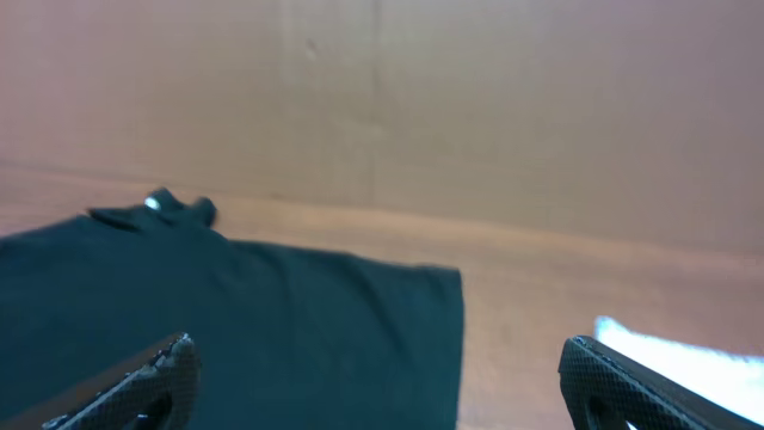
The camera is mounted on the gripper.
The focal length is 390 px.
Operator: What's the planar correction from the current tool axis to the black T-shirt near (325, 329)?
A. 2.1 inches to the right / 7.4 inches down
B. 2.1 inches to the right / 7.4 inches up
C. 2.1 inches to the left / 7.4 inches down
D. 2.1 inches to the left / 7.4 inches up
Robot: C
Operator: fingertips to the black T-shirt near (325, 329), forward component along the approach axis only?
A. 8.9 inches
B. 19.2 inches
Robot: A
